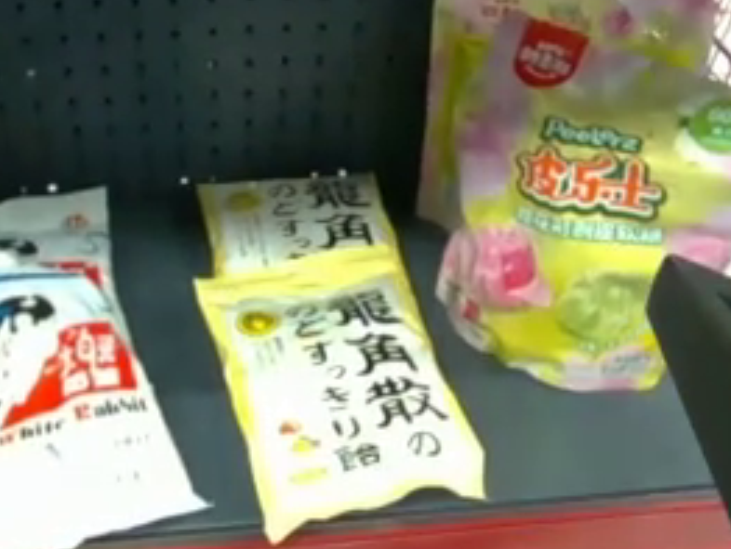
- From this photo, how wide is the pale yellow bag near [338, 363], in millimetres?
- about 117 millimetres
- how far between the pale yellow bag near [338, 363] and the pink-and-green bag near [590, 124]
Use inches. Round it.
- about 7 inches
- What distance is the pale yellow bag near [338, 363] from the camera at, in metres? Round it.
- about 0.52 metres
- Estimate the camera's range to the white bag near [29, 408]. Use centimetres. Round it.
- about 48 centimetres
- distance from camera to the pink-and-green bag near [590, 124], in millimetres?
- about 471 millimetres
